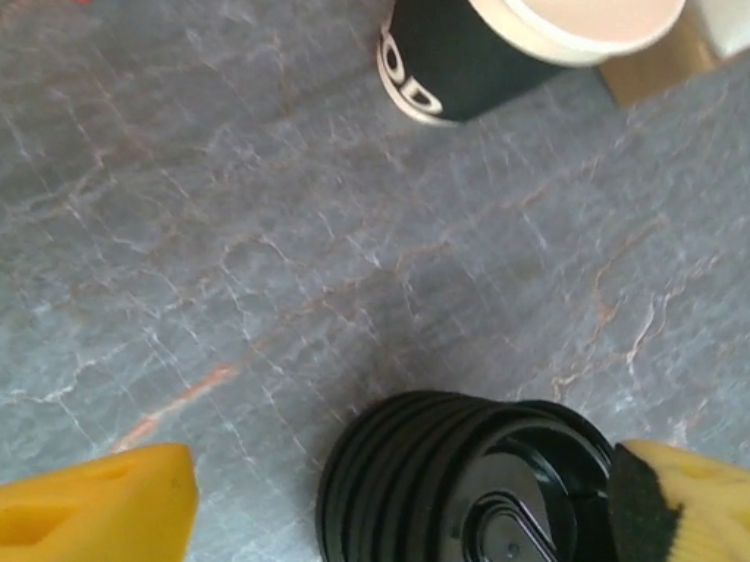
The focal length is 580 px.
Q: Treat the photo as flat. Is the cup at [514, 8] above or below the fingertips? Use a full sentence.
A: In the photo, the cup at [514, 8] is above the fingertips.
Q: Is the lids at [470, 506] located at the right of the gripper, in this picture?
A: Yes
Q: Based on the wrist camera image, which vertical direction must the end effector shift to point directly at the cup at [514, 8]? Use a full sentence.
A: Aiming the end effector at the cup at [514, 8] requires, in the camera image, a move up.
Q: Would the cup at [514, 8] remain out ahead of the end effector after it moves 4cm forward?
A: Yes
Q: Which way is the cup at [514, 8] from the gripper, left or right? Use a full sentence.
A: Aligning the TCP with the cup at [514, 8] requires a shift to the right.
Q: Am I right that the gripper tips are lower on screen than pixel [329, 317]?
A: Yes.
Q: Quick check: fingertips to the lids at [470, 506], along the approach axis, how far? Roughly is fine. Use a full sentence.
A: Depth-wise, along the approach, the lids at [470, 506] lie in front of the fingers by 6cm.
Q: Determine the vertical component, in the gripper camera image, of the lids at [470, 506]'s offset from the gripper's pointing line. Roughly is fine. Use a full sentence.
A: The up/down offset of the lids at [470, 506] from the tool axis, in the gripper's own frame, is 8cm down.
